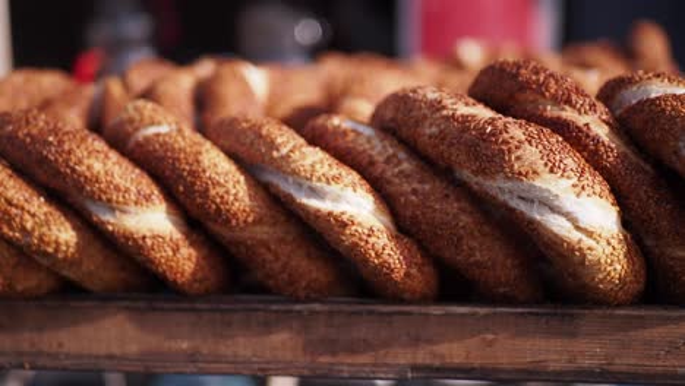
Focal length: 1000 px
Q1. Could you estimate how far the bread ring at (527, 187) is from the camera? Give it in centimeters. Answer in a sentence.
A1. The scene depth at the bread ring at (527, 187) is 42.2 cm.

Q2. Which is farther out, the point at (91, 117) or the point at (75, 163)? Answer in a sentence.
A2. Between the point at (91, 117) and the point at (75, 163), the greater distance from the camera belongs to the point at (91, 117).

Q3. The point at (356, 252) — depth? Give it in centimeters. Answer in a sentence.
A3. The picture puts the point at (356, 252) at a depth of 44.2 cm.

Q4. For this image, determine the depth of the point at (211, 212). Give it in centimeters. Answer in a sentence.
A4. Looking through the camera, the point at (211, 212) is about 45.0 cm away.

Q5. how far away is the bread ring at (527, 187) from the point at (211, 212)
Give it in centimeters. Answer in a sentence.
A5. The distance separating the point at (211, 212) and the bread ring at (527, 187) is roughly 14.0 cm.

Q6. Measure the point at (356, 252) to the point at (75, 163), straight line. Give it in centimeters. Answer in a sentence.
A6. Measured in 3D, the distance from the point at (356, 252) to the point at (75, 163) is 13.2 cm.

